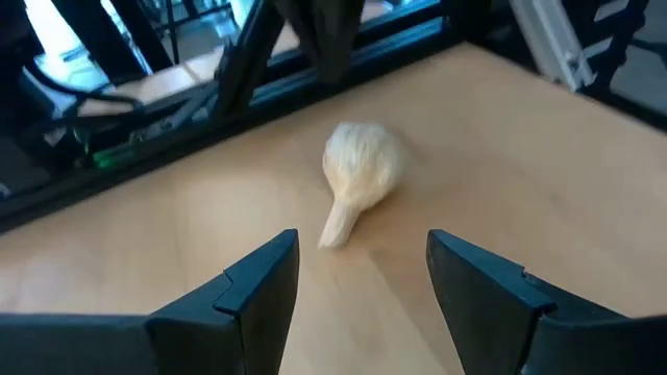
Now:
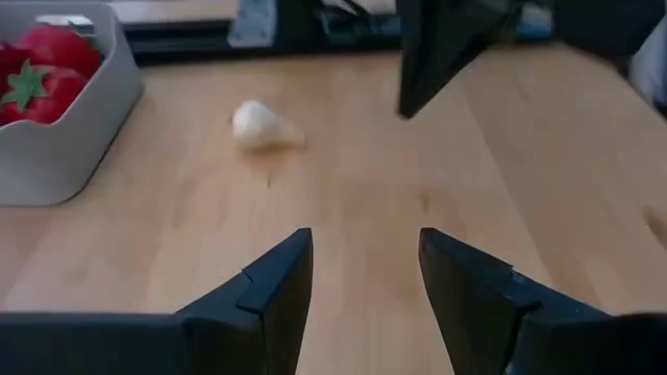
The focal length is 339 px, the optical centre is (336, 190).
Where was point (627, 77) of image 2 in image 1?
[538, 73]
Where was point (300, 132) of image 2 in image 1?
out of view
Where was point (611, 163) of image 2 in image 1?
[601, 233]
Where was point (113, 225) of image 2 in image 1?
out of view
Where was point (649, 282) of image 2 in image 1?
out of view
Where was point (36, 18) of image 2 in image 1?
out of view
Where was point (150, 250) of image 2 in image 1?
out of view
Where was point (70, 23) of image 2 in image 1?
out of view
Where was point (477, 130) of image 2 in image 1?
[359, 256]
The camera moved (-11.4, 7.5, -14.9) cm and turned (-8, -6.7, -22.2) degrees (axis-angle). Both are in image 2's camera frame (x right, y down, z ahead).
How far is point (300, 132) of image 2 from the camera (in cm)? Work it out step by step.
Match in image 1: out of view, so can't triangulate
Depth ≈ 32.7 cm
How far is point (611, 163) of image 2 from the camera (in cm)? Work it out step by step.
Match in image 1: (601, 233)
Lens distortion: small
Corrected for the turn = (601, 233) rotated by (8, 6.7, 22.2) degrees = (630, 300)
Parallax in y = 300 - 163 = 137 px
Pixels from centre = 300 - 190 = 110 px
Depth = (focal length × move down - pixels from centre × move ahead) / parallax = (339 × 7.5 - 110 × (-14.9)) / 137 = (2542.5 - (-1639)) / 137 = 4181.5 / 137 = 30.5 cm
